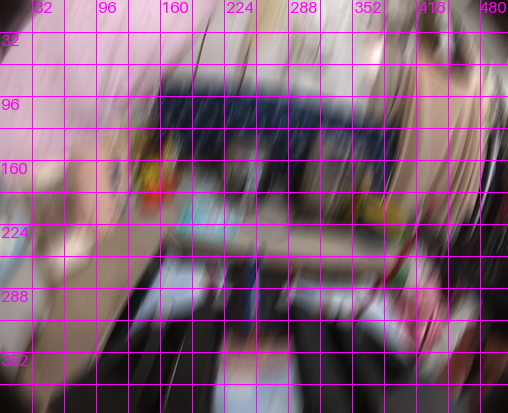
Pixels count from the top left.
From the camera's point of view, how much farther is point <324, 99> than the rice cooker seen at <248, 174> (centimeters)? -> Looks like 20.4 cm.
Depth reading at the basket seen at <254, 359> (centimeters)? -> It's 22.2 cm away.
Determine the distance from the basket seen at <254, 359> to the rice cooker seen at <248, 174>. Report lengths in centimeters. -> Approximately 65.8 cm.
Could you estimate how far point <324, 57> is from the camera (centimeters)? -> Roughly 84.1 cm.
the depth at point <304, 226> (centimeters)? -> 78.4 cm from the camera.
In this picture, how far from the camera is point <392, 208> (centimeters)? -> Its depth is about 99.5 cm.
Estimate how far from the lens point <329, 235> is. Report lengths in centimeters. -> 75.4 cm or so.
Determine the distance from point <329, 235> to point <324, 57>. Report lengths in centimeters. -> roughly 98.5 cm
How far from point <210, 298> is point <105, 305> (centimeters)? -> About 36.9 cm.
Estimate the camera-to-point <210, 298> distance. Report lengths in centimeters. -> I'd estimate 7.5 cm.
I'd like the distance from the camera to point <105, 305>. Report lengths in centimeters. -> It's 26.5 cm away.
